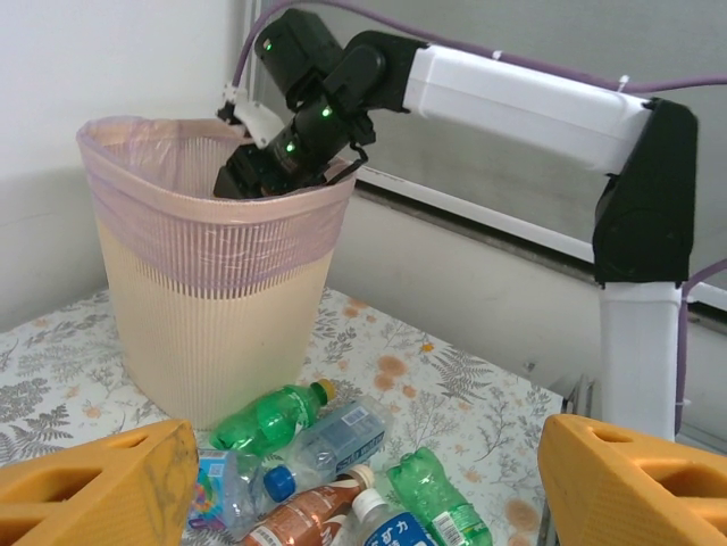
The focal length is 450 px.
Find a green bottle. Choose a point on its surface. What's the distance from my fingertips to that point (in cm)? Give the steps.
Where the fingertips would meet: at (367, 439), depth ≈ 9.3 cm
Green bottle: at (266, 425), depth ≈ 49.0 cm
Ahead = object depth − fingertip depth = 49.0 − 9.3 = 39.7 cm
Right of the fingertips ≈ -10.3 cm
Down from the fingertips ≈ 13.3 cm
Total distance = √(ahead² + right² + down²) = √(39.7² + (-10.3)² + 13.3²) = 43.1 cm
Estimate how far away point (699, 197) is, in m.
0.625
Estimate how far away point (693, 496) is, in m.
0.063
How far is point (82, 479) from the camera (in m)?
0.071
